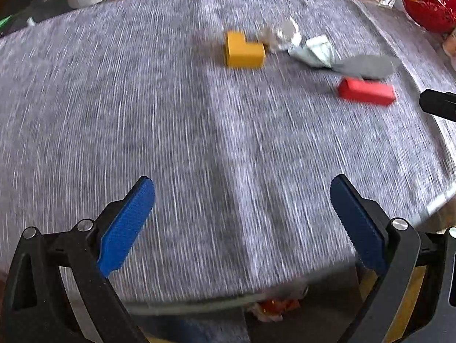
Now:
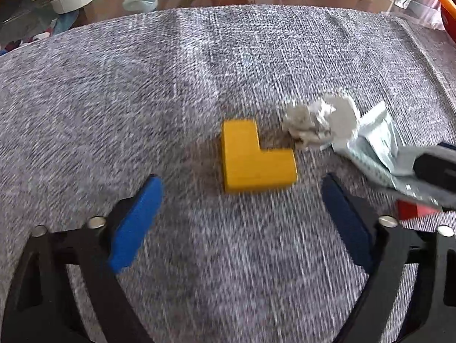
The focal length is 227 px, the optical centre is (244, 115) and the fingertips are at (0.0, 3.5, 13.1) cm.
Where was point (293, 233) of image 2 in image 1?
[266, 87]
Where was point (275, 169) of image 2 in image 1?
[253, 49]
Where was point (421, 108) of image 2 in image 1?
[361, 47]
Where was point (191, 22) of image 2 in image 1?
out of view
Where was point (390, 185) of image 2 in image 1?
[324, 67]
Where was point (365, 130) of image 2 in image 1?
[309, 46]
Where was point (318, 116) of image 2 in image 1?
[278, 33]
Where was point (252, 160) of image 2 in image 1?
[241, 45]
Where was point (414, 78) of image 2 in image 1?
[358, 31]
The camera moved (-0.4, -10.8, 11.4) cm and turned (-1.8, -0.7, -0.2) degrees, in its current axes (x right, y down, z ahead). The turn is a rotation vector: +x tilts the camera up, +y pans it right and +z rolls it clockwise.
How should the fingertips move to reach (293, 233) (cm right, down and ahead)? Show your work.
In image 1: (266, 87)
Lens distortion: too large to triangulate
Depth ~ 12.2 cm
Right of the camera ~ 3.0 cm
Down from the camera ~ 7.1 cm
Offset = (right, down, depth) - fingertips = (3.0, 7.1, 12.2) - (0.0, 3.5, 13.1) = (3.0, 3.6, -0.9) cm
Would closing now pinch that exact spot? no
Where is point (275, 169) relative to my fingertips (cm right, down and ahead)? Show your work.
In image 1: (253, 49)
Lens distortion: small
With the camera's turn undone = (253, 49) rotated by (1.8, 0.7, 0.2) degrees = (256, 41)
Disparity in y = 41 - 169 = -128 px
Pixels from centre = 41 - 115 = -74 px
Depth = (focal length * move down - pixels from centre * move ahead) / disparity = (227 * (-10.8) - (-74) * 11.4) / (-128) = (-2451.6 - (-843.6)) / (-128) = -1608 / (-128) = 12.6 cm
Right of the camera = (x - centre x) * depth / focal length = (275 - 244) * 12.6 / 227 = 1.7 cm
Down from the camera = (y - centre y) * depth / focal length = (169 - 115) * 12.6 / 227 = 3.0 cm
Offset = (right, down, depth) - fingertips = (1.7, 3.0, 12.6) - (0.0, 3.5, 13.1) = (1.7, -0.5, -0.5) cm
Would closing now pinch that exact spot? yes
